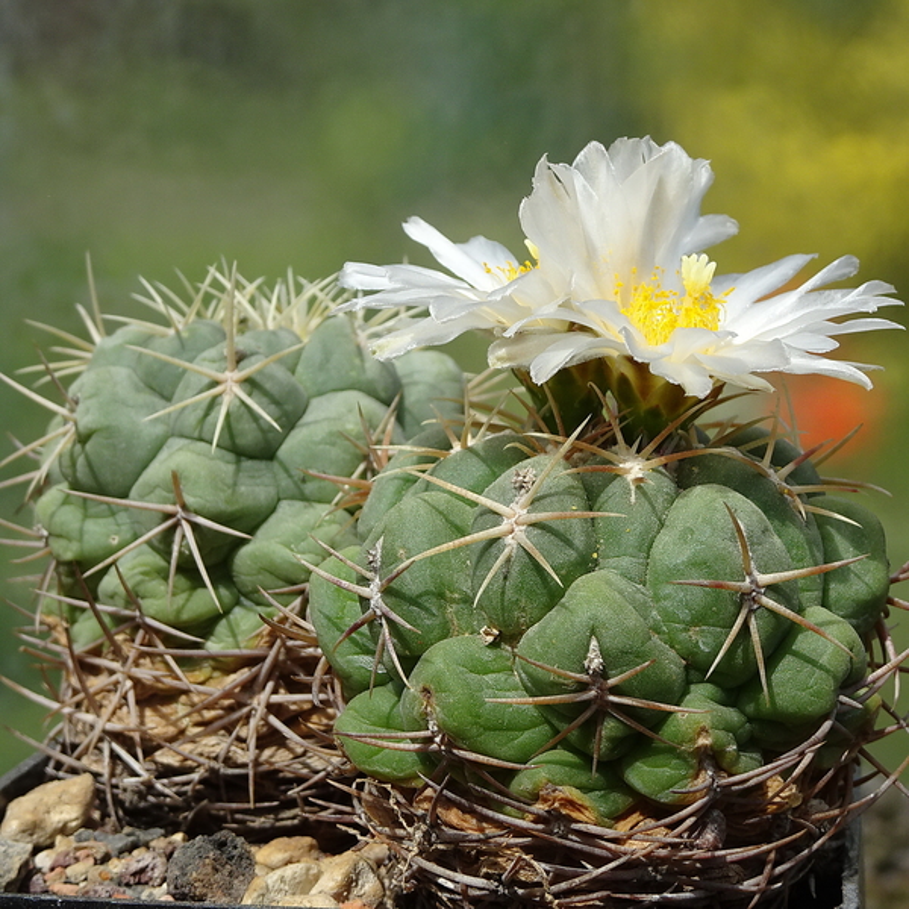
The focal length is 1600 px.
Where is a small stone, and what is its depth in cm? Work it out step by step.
Pixel: (211, 868)
Edges: (167, 880), (253, 859)
Apparent span = √((253 − 167)² + (880 − 859)²) = 89 px
Real span ≈ 1.2 cm
Depth = focal length × real span / apparent span = 1600 × 1.2 / 89 = 21.6 cm
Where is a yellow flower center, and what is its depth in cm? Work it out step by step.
Pixel: (674, 303)
Edges: (630, 320), (709, 287)
Apparent span = √((709 − 630)² + (320 − 287)²) = 86 px
Real span ≈ 1.0 cm
Depth = focal length × real span / apparent span = 1600 × 1.0 / 86 = 18.6 cm
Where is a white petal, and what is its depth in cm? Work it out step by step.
Pixel: (459, 253)
Edges: (405, 226), (502, 282)
Apparent span = √((502 − 405)² + (282 − 226)²) = 112 px
Real span ≈ 1.5 cm
Depth = focal length × real span / apparent span = 1600 × 1.5 / 112 = 21.4 cm
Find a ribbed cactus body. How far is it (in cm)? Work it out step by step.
Pixel: (597, 617)
Edges: (320, 640), (884, 590)
Apparent span = √((884 − 320)² + (640 − 590)²) = 566 px
Real span ≈ 6.4 cm
Depth = focal length × real span / apparent span = 1600 × 6.4 / 566 = 18.1 cm
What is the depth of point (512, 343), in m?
0.19
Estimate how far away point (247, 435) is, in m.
0.23
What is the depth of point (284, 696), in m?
0.22
